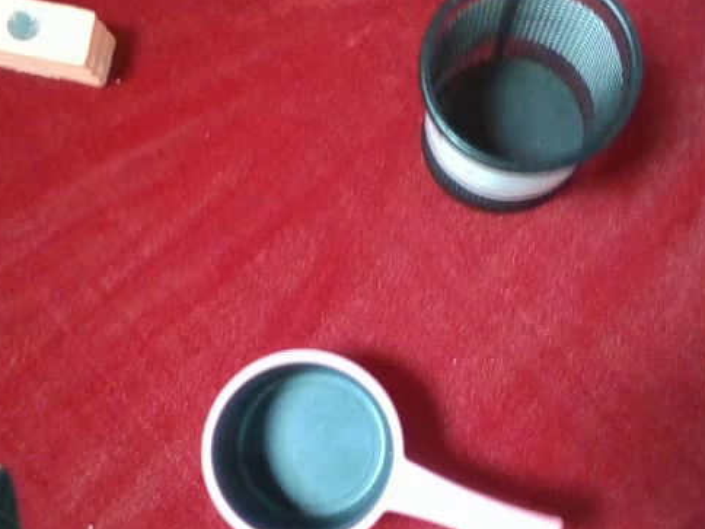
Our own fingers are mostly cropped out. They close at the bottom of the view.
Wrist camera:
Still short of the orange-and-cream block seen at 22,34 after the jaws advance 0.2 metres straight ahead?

yes

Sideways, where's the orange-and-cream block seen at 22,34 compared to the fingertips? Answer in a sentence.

The lateral move that lines the hand up with the orange-and-cream block seen at 22,34 is 6.5 inches to the left.

